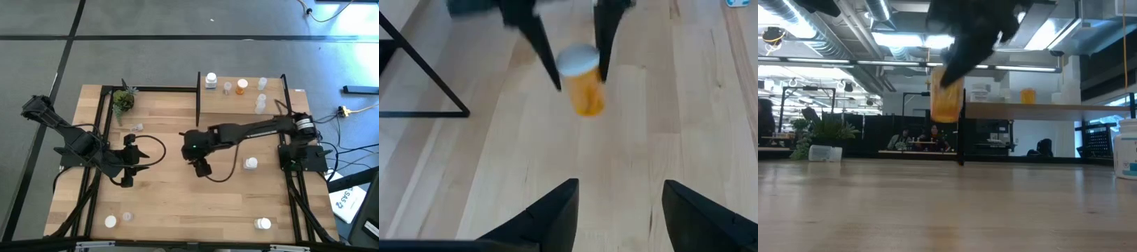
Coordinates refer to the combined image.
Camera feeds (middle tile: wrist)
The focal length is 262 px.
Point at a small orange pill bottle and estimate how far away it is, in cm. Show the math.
Position in the image: (583, 81)
Edge pixels: (575, 45), (584, 115)
Size in pixels = √((584 − 575)² + (115 − 45)²) = 71 px
Real size ≈ 7.1 cm
Distance from the camera = focal length × real size ÷ size in pixels = 262 × 7.1 ÷ 71 = 26.2 cm
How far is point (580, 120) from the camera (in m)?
0.388
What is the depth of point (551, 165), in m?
0.358
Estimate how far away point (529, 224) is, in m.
0.068
